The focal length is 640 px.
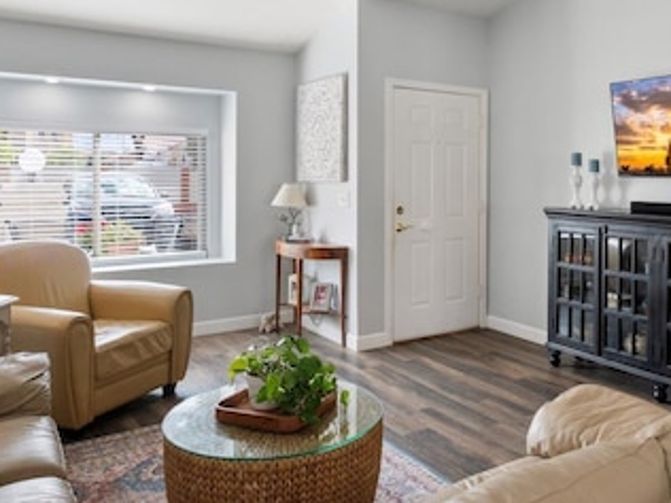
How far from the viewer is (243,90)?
5432mm

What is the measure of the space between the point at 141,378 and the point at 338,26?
2.85m

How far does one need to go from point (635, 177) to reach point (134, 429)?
3.34m

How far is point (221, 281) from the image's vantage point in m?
5.52

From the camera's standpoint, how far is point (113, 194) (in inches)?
214

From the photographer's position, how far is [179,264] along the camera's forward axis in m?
5.41

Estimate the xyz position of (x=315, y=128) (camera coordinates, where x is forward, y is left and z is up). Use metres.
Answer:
(5.20, 0.15, 1.01)

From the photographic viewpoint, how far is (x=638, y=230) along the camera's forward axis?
367 cm

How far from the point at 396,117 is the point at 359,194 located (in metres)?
0.66

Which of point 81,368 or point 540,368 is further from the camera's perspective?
point 540,368

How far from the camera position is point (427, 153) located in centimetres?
497

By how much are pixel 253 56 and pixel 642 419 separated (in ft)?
14.3

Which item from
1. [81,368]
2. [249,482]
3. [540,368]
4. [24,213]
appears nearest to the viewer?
[249,482]

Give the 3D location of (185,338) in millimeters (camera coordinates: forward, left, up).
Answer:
(3977, 842, -485)

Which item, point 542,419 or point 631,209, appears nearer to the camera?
point 542,419

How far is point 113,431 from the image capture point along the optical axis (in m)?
3.55

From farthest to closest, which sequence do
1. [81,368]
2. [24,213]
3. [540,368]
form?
[24,213]
[540,368]
[81,368]

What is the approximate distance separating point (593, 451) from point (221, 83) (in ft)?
15.7

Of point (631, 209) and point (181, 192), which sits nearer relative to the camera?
point (631, 209)

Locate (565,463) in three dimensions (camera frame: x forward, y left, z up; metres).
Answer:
(1.08, -0.39, -0.35)

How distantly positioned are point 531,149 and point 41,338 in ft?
11.4

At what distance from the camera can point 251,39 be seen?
17.1 feet

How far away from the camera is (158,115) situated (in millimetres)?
5454
